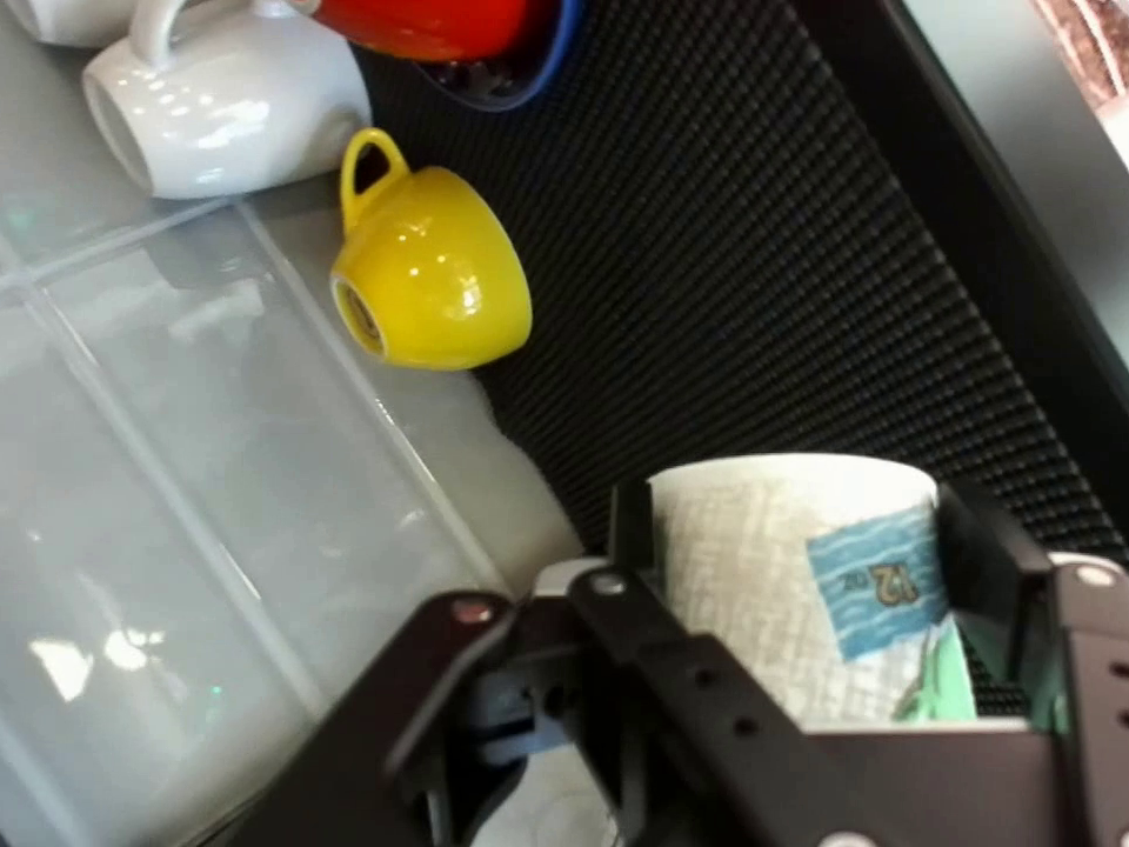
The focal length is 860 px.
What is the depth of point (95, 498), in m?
0.393
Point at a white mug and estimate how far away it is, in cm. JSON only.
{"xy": [228, 104], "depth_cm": 37.9}
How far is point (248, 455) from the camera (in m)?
0.423
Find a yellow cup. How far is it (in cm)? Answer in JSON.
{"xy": [427, 274], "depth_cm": 36.8}
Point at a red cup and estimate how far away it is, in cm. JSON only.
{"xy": [436, 33], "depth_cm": 25.5}
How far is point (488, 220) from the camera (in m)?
0.371
